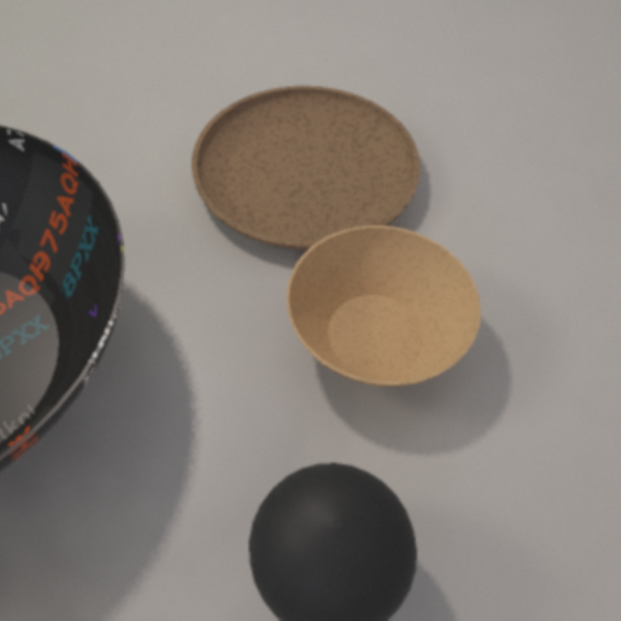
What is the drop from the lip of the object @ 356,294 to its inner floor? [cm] 3.3
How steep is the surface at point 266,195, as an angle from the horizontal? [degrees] 0
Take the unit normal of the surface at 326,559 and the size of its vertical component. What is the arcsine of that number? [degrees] 67
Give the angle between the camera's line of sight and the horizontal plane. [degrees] 56
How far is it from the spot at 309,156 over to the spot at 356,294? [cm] 11.6
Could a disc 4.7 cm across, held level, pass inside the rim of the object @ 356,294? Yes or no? yes
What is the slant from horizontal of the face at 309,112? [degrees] 22
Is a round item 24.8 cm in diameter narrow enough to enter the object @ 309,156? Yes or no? no
